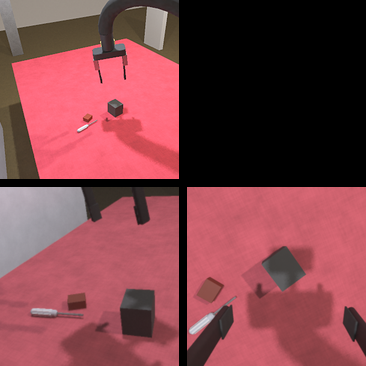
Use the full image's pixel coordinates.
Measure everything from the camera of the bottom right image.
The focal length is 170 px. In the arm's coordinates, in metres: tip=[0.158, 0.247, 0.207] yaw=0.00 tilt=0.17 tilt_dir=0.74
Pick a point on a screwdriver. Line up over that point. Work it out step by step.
Screwdriver: pixel (206, 319)
Spot straight below the gripper: (277, 281)
Gap right in the picture ≈ -0.132 m
Gap up in the picture ≈ -0.082 m
Picture right, in the arm's axes = (cos(yaw), sin(yaw)) = (cos(0.00), sin(0.00)) = (1.000, 0.000)
Picture up, in the arm's axes = (-sin(yaw), cos(yaw)) = (0.000, 1.000)
Move = gap right · picture right + gap up · picture up = -0.132 · (1.000, 0.000) + (-0.082) · (0.000, 1.000) = (-0.132, -0.082) m
New position = tip + move = (0.158, 0.247) + (-0.132, -0.082) = (0.026, 0.165) m
Distance to move = √((-0.132)² + (-0.082)²) = 0.155 m
Lined up to begin with (within 0.02 m)? 0.155 ≥ 0.02, so no
